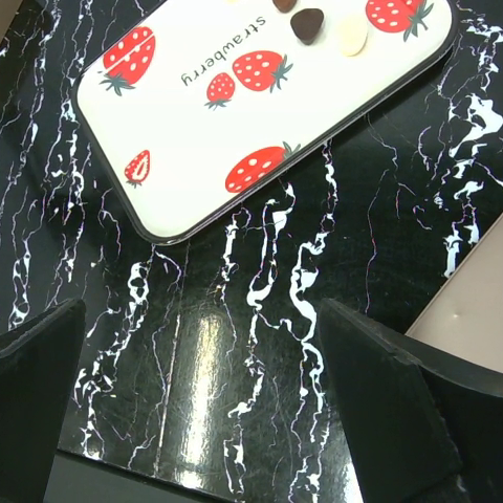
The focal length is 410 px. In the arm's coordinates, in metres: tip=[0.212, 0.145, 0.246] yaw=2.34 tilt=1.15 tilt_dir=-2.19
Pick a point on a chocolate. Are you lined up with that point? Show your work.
Chocolate: pixel (306, 21)
Where the gripper would land, going straight down: (305, 338)
Offset right in the picture ≈ 0.028 m
Offset up in the picture ≈ 0.302 m
Picture right, in the arm's axes = (cos(yaw), sin(yaw)) = (cos(2.34), sin(2.34)) = (-0.696, 0.718)
Picture up, in the arm's axes = (-sin(yaw), cos(yaw)) = (-0.718, -0.696)
Move = offset right * picture right + offset up * picture up = 0.028 * (-0.696, 0.718) + 0.302 * (-0.718, -0.696) = (-0.236, -0.190) m
New position = tip + move = (0.212, 0.145) + (-0.236, -0.190) = (-0.024, -0.045) m
Distance to move = sqrt((-0.236)^2 + (-0.190)^2) = 0.303 m
Lined up (within 0.02 m)? 0.303 >= 0.02, so no
